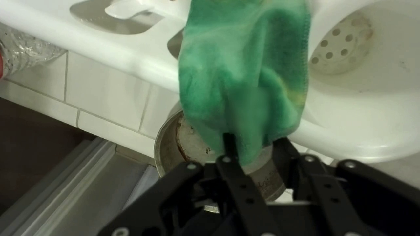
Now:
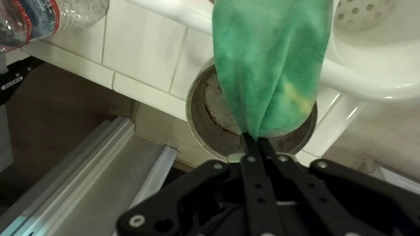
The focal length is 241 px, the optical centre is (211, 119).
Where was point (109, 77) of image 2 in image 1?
[73, 115]
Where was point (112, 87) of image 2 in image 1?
[76, 125]
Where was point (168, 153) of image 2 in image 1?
[150, 174]
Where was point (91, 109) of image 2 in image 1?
[69, 129]
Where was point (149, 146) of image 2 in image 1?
[131, 166]
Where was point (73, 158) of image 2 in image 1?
[47, 183]
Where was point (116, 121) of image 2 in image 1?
[95, 142]
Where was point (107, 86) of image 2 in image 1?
[71, 123]
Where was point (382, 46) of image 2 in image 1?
[357, 96]
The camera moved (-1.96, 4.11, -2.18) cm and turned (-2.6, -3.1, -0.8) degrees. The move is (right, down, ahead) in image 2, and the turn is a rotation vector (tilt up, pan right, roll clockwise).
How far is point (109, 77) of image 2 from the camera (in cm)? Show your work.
In image 1: (73, 115)
Lens distortion: small
Without the rotation = (73, 115) rotated by (2.6, 3.1, 0.8) degrees = (90, 103)
Disparity in y = 103 - 77 = 26 px
Pixels from centre = 103 - 119 = -16 px
Depth = (focal length * move down - pixels from centre * move ahead) / disparity = (241 * 4.11 - (-16) * (-2.18)) / 26 = (990.51 - 34.88) / 26 = 955.63 / 26 = 36.8 cm
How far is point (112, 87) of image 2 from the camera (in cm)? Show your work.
In image 1: (76, 125)
Lens distortion: small
Without the rotation = (76, 125) rotated by (2.6, 3.1, 0.8) degrees = (93, 112)
Disparity in y = 112 - 87 = 25 px
Pixels from centre = 112 - 119 = -7 px
Depth = (focal length * move down - pixels from centre * move ahead) / disparity = (241 * 4.11 - (-7) * (-2.18)) / 25 = (990.51 - 15.26) / 25 = 975.25 / 25 = 39.0 cm
